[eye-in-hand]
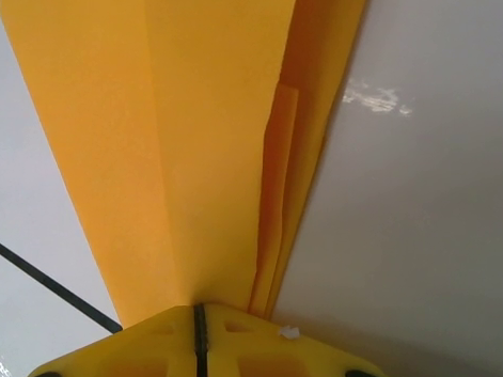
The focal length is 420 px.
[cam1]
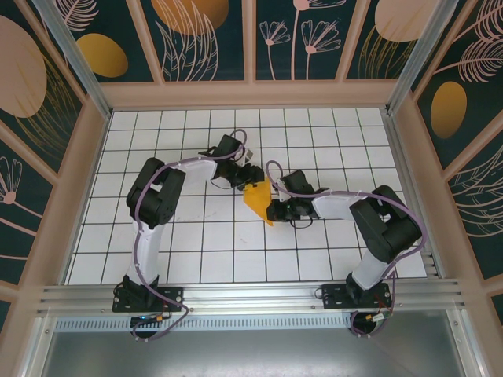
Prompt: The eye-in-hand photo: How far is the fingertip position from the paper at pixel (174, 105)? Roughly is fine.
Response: Roughly 5 cm

